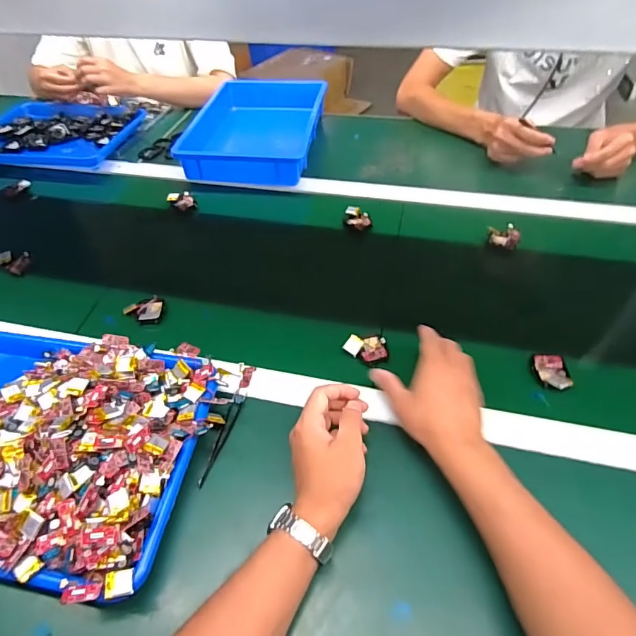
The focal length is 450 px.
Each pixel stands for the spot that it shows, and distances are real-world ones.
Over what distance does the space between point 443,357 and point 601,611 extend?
23.3 cm

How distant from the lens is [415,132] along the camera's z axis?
0.987 metres

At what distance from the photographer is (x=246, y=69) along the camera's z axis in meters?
2.251

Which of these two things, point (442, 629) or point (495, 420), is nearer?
point (442, 629)

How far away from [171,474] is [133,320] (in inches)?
10.07

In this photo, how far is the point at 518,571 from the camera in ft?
1.152

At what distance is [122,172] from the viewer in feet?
2.831

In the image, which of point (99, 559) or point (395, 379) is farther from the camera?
point (395, 379)

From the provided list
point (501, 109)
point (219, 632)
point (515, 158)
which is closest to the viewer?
point (219, 632)

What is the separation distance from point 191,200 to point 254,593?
62.6 centimetres

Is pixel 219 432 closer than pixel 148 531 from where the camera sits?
No

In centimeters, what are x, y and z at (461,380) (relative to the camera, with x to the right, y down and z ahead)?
(14.1, 6.3, 45.4)

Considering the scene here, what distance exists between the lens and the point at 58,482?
1.284 feet

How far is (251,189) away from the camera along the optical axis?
0.831 m

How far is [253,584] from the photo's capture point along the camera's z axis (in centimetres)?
35.2

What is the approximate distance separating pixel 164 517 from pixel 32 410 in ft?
0.604

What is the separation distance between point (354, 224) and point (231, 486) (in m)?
0.449

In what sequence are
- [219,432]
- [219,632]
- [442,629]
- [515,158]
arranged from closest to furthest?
[219,632]
[442,629]
[219,432]
[515,158]

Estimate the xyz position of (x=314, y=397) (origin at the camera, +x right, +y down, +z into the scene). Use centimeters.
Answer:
(-0.5, 7.7, 43.4)

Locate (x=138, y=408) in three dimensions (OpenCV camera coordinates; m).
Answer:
(-0.193, 0.097, 0.468)

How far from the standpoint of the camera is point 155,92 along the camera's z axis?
1003 millimetres

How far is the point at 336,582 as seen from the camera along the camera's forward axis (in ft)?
1.317

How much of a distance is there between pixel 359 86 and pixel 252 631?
8.398 ft
